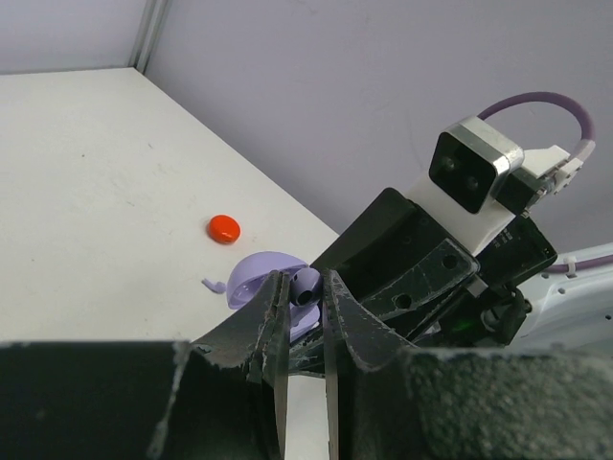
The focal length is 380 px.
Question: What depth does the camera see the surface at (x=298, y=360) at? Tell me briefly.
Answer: Roughly 18.6 centimetres.

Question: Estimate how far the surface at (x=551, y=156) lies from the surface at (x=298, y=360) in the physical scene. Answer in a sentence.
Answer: The distance is about 17.3 centimetres.

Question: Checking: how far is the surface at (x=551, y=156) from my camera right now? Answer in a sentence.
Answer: It's about 20.2 centimetres away.

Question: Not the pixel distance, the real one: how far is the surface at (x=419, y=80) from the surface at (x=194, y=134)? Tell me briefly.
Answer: roughly 41.9 centimetres

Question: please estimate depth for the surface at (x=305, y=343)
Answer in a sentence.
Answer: The surface at (x=305, y=343) sits about 18.2 centimetres away.

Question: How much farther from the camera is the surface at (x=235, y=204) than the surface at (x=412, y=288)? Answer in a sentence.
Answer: It's 44.4 centimetres farther away.

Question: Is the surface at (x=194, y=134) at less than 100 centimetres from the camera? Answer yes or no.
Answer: Yes.

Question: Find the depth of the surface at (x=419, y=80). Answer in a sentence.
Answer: I'd estimate 62.7 centimetres.

